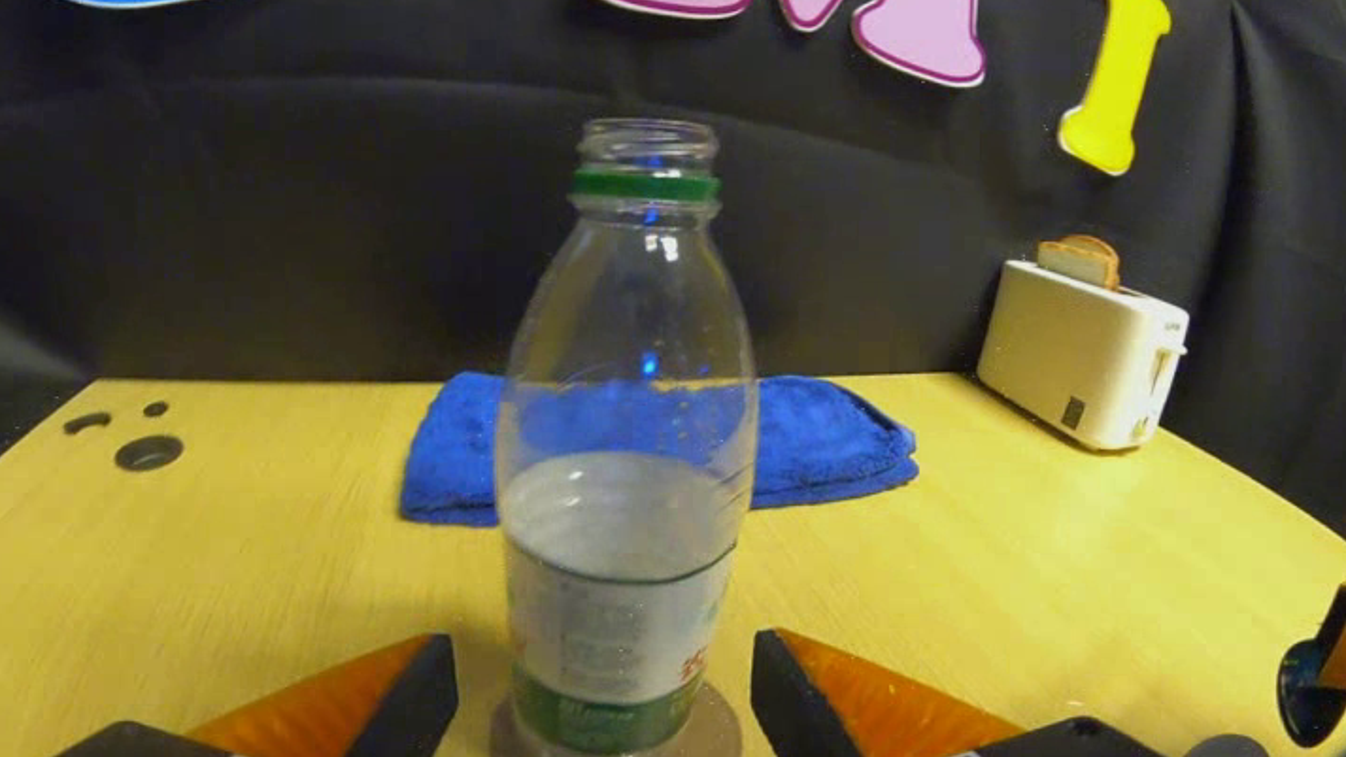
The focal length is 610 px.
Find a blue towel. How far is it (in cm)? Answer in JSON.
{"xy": [835, 454], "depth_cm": 36.5}
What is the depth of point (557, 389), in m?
0.109
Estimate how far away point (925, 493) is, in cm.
35.9
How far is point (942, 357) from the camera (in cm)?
56.3
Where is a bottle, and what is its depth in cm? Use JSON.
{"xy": [625, 416], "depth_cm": 10.6}
